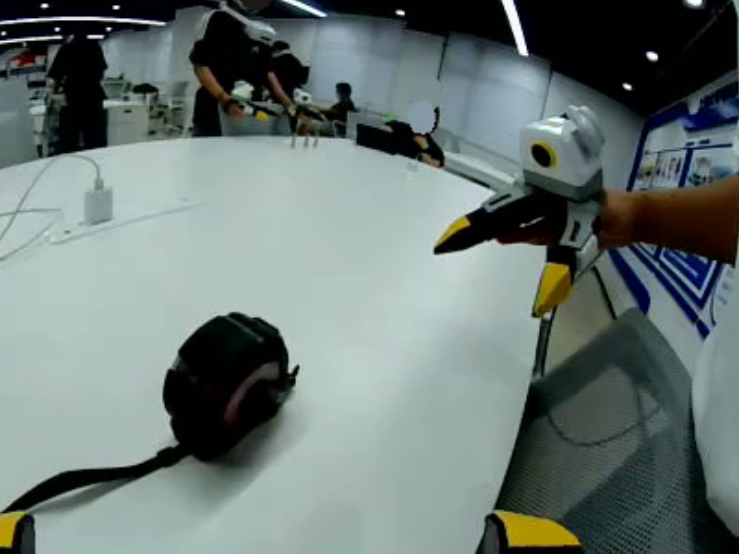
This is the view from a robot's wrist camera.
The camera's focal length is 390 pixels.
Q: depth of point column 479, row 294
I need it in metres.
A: 0.614
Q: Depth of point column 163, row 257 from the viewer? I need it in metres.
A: 0.438
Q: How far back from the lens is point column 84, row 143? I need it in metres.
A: 2.065
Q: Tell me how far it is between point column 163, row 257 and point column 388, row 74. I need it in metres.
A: 5.885
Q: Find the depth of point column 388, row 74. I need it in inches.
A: 213.3
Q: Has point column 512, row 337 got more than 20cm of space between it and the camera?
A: Yes.
